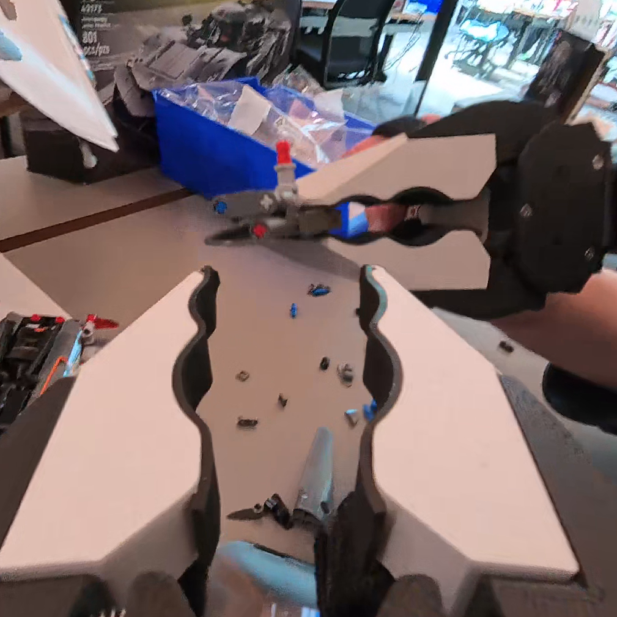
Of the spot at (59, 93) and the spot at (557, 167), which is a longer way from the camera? The spot at (59, 93).
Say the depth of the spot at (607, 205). Roughly 22.8 cm.
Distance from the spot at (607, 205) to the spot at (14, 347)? Roughly 33.0 cm.
